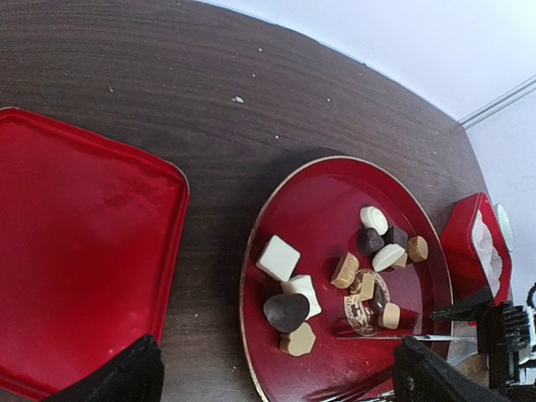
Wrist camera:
Suppose the red lid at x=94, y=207 gets flicked horizontally so it leaves the picture as soon as possible. Does it go left or right?
left
To tow the red lid closer to the centre of the photo, which side of it should the rope be tied to, left or right?
right
